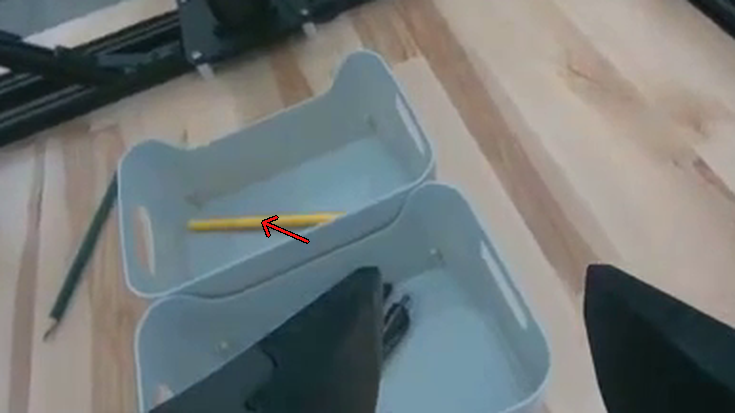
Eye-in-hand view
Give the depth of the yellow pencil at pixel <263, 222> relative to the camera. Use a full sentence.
Looking through the camera, the yellow pencil at pixel <263, 222> is about 461 mm away.

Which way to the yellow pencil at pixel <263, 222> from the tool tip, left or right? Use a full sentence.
Relative to the gripper, the yellow pencil at pixel <263, 222> is on the left.

